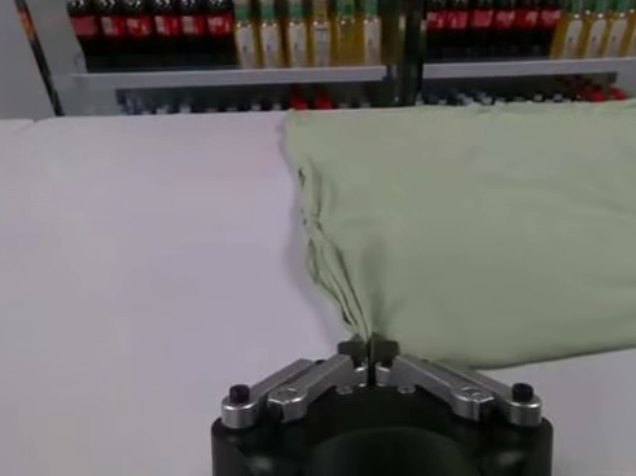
### How far does pixel [421, 20] lie from the point of view of this shot?
I'd estimate 113.7 cm.

### How far does pixel [231, 347] lie from the point of view of this shot?
I'd estimate 25.4 cm.

### How far does pixel [448, 223] lie from the point of view of this shot?
I'd estimate 35.5 cm.

### How far does pixel [236, 250] lie from the point of view of this shot?
I'd estimate 33.8 cm.

### How far does pixel [272, 80] lie from the point of view of this shot?
I'd estimate 126.0 cm.

### How far does pixel [97, 452] lie from the point of view of this shot?
I'd estimate 20.2 cm.

### Report the depth value at pixel [619, 62].
I'd estimate 128.8 cm.

